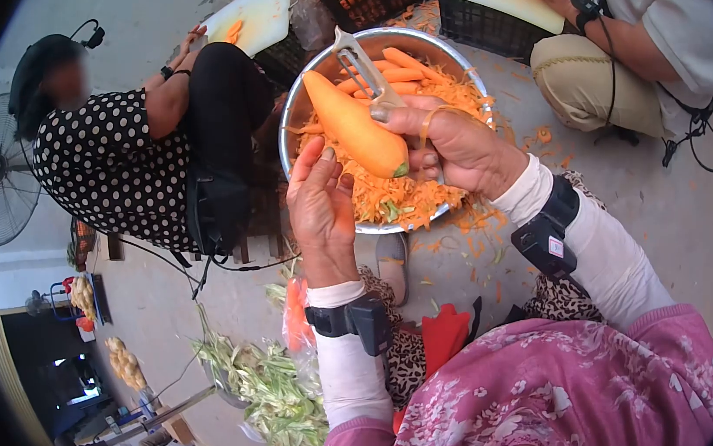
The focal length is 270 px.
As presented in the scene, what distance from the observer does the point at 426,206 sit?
57.5 centimetres

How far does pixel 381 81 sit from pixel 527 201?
0.533 ft

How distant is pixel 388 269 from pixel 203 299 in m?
0.904

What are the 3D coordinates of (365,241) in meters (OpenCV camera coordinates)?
(0.028, 0.055, 0.794)

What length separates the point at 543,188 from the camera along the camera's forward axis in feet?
0.615

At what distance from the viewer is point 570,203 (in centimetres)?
17.9

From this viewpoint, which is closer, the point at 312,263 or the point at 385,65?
the point at 312,263

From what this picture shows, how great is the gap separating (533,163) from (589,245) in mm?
99

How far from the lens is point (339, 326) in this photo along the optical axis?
0.896 ft

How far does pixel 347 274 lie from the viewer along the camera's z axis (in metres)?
0.279

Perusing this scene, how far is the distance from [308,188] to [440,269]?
21.96 inches

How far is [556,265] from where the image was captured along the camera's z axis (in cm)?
17.6

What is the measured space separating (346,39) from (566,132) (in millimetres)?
718

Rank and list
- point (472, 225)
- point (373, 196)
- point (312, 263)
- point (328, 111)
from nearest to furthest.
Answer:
point (328, 111) < point (312, 263) < point (373, 196) < point (472, 225)

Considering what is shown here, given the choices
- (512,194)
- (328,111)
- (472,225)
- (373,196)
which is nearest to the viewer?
(512,194)

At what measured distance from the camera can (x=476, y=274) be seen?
2.223 feet

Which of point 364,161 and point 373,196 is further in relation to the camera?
point 373,196

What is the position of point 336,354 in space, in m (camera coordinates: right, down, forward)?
(-0.024, 0.150, 0.278)

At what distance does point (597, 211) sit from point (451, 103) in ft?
1.583

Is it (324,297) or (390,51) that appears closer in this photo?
(324,297)

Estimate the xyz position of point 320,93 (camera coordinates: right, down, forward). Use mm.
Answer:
(-36, -123, 233)

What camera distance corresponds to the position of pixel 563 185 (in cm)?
18.0

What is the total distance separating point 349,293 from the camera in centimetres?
27.6
